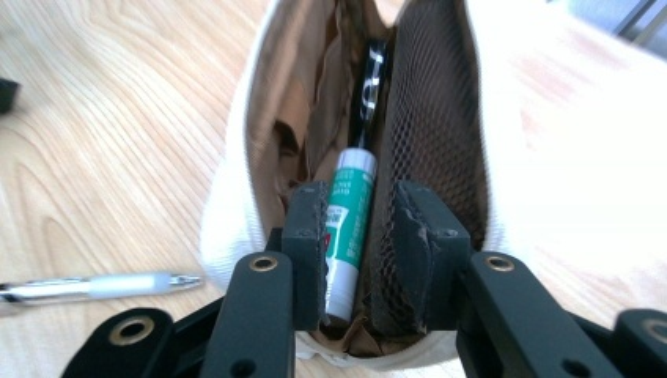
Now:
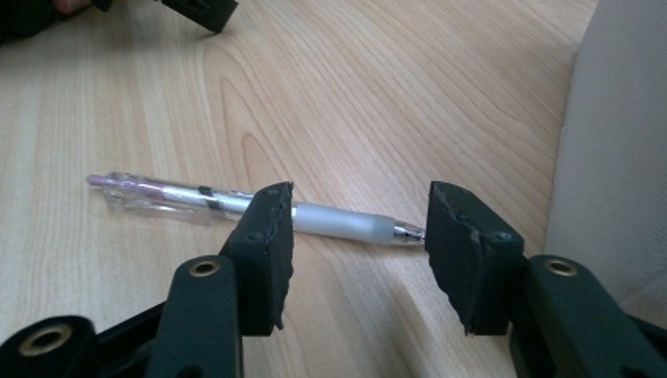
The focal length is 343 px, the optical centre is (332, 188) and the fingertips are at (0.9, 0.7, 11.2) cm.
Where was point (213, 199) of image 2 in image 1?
[8, 292]
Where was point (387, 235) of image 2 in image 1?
[165, 286]
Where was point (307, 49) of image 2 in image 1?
[103, 119]
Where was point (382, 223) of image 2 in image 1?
[159, 278]
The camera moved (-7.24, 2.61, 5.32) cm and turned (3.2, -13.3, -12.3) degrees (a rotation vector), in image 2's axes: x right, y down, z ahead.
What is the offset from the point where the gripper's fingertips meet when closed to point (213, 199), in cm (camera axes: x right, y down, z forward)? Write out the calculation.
In image 1: (8, 292)
Lens distortion: small
Corrected for the turn = (8, 292) rotated by (-3.2, 13.3, 12.3) degrees = (117, 241)
Parallax in x = 117 - 213 = -96 px
Pixels from centre = 117 - 332 = -215 px
Depth = (focal length · move right - pixels from centre · move ahead) / parallax = (343 · (-7.24) - (-215) · 5.32) / (-96) = (-2483.32 - (-1143.8)) / (-96) = -1339.52 / (-96) = 14.0 cm
Right of the camera = (x - centre x) · depth / focal length = (213 - 332) · 14.0 / 343 = -4.9 cm
Down from the camera = (y - centre y) · depth / focal length = (199 - 188) · 14.0 / 343 = 0.4 cm
Offset = (right, down, depth) - fingertips = (-4.9, 0.4, 14.0) - (0.9, 0.7, 11.2) = (-5.8, -0.3, 2.8) cm
Between the fingers? no
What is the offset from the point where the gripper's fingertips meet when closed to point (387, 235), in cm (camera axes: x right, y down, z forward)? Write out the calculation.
In image 1: (165, 286)
Lens distortion: small
Corrected for the turn = (165, 286) rotated by (-3.2, 13.3, 12.3) degrees = (236, 270)
Parallax in x = 236 - 387 = -151 px
Pixels from centre = 236 - 332 = -96 px
Depth = (focal length · move right - pixels from centre · move ahead) / parallax = (343 · (-7.24) - (-96) · 5.32) / (-151) = (-2483.32 - (-510.72)) / (-151) = -1972.6 / (-151) = 13.1 cm
Right of the camera = (x - centre x) · depth / focal length = (387 - 332) · 13.1 / 343 = 2.1 cm
Down from the camera = (y - centre y) · depth / focal length = (235 - 188) · 13.1 / 343 = 1.8 cm
Offset = (right, down, depth) - fingertips = (2.1, 1.8, 13.1) - (0.9, 0.7, 11.2) = (1.2, 1.1, 1.9) cm
Between the fingers? maybe
